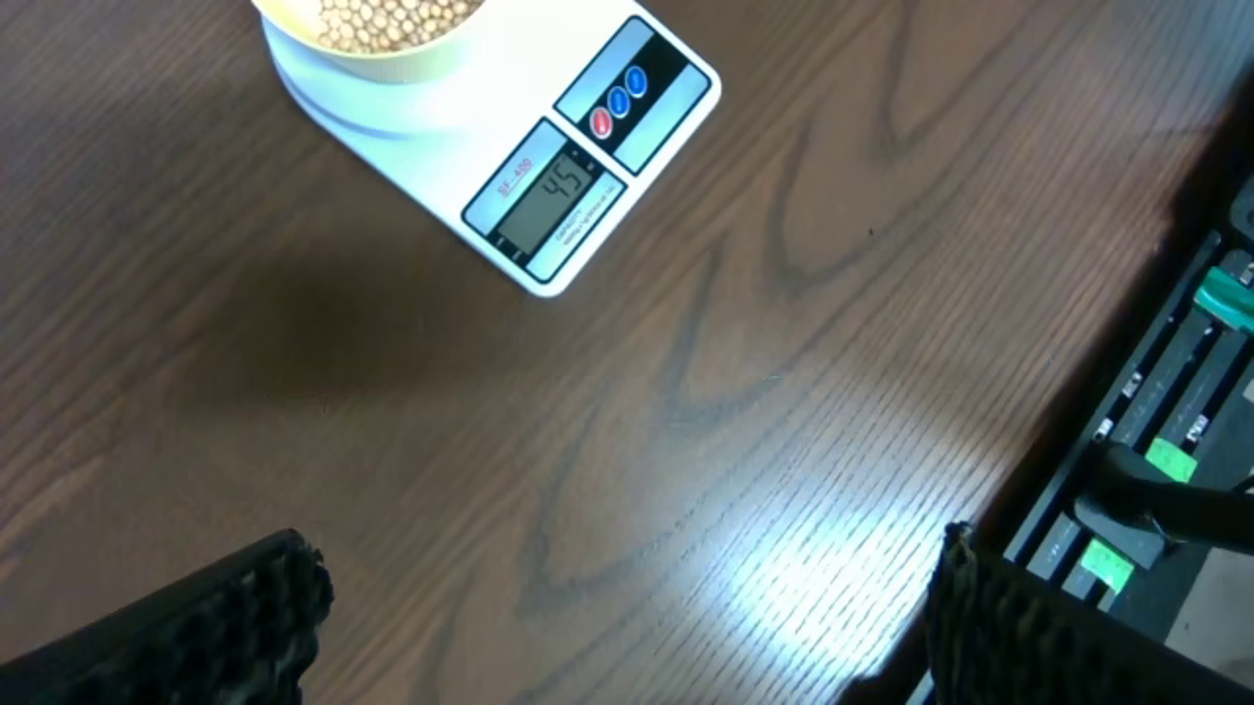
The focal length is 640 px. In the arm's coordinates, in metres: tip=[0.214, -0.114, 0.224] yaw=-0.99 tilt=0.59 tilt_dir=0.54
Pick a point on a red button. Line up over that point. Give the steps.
Red button: pixel (602, 120)
Spot straight below the gripper: (614, 478)
Offset right in the picture ~ -0.010 m
Offset up in the picture ~ 0.182 m
Picture right, in the arm's axes = (cos(yaw), sin(yaw)) = (cos(-0.99), sin(-0.99)) = (0.549, -0.836)
Picture up, in the arm's axes = (-sin(yaw), cos(yaw)) = (0.836, 0.549)
Move = offset right * picture right + offset up * picture up = -0.010 * (0.549, -0.836) + 0.182 * (0.836, 0.549) = (0.147, 0.108) m
Goal = tip + move = (0.214, -0.114) + (0.147, 0.108) = (0.361, -0.006) m
Distance to move = sqrt(0.147**2 + 0.108**2) = 0.182 m
Lined up before the move (within 0.02 m)? 0.182 >= 0.02, so no
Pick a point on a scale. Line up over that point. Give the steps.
Scale: pixel (530, 140)
Spot straight below the gripper: (614, 478)
Offset right in the picture ~ -0.046 m
Offset up in the picture ~ 0.169 m
Picture right, in the arm's axes = (cos(yaw), sin(yaw)) = (cos(-0.99), sin(-0.99)) = (0.549, -0.836)
Picture up, in the arm's axes = (-sin(yaw), cos(yaw)) = (0.836, 0.549)
Move = offset right * picture right + offset up * picture up = -0.046 * (0.549, -0.836) + 0.169 * (0.836, 0.549) = (0.116, 0.131) m
Goal = tip + move = (0.214, -0.114) + (0.116, 0.131) = (0.330, 0.017) m
Distance to move = sqrt(0.116**2 + 0.131**2) = 0.175 m
Lined up before the move (within 0.02 m)? 0.175 >= 0.02, so no
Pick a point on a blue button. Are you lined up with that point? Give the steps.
Blue button: pixel (637, 79)
Spot straight below the gripper: (614, 478)
Offset right in the picture ~ 0.009 m
Offset up in the picture ~ 0.205 m
Picture right, in the arm's axes = (cos(yaw), sin(yaw)) = (cos(-0.99), sin(-0.99)) = (0.549, -0.836)
Picture up, in the arm's axes = (-sin(yaw), cos(yaw)) = (0.836, 0.549)
Move = offset right * picture right + offset up * picture up = 0.009 * (0.549, -0.836) + 0.205 * (0.836, 0.549) = (0.176, 0.105) m
Goal = tip + move = (0.214, -0.114) + (0.176, 0.105) = (0.390, -0.009) m
Distance to move = sqrt(0.176**2 + 0.105**2) = 0.205 m
Lined up (within 0.02 m)? 0.205 >= 0.02, so no
